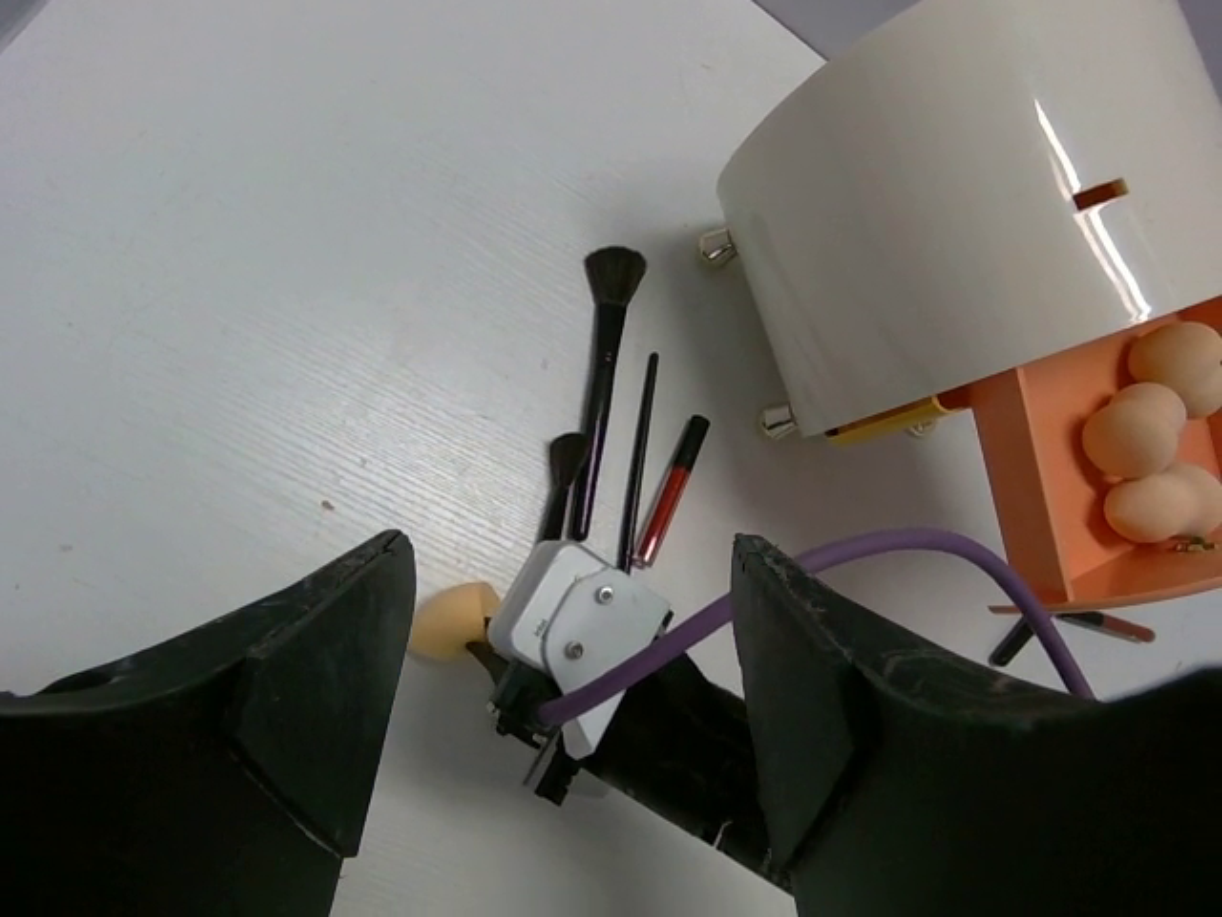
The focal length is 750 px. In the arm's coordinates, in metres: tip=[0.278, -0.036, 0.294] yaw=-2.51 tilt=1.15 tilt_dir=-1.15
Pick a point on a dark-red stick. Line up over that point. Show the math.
Dark-red stick: at (671, 491)
Spot straight below the gripper: (372, 602)
Error right in the picture ~ 0.176 m
Error up in the picture ~ 0.071 m
Picture right, in the arm's axes = (cos(yaw), sin(yaw)) = (cos(-2.51), sin(-2.51)) = (-0.807, -0.590)
Picture up, in the arm's axes = (-sin(yaw), cos(yaw)) = (0.590, -0.807)
Move = error right * picture right + error up * picture up = 0.176 * (-0.807, -0.590) + 0.071 * (0.590, -0.807) = (-0.100, -0.161) m
Goal = tip + move = (0.278, -0.036) + (-0.100, -0.161) = (0.178, -0.197) m
Length of the move = sqrt((-0.100)**2 + (-0.161)**2) = 0.190 m
Already lined up (within 0.02 m)? 0.190 >= 0.02, so no
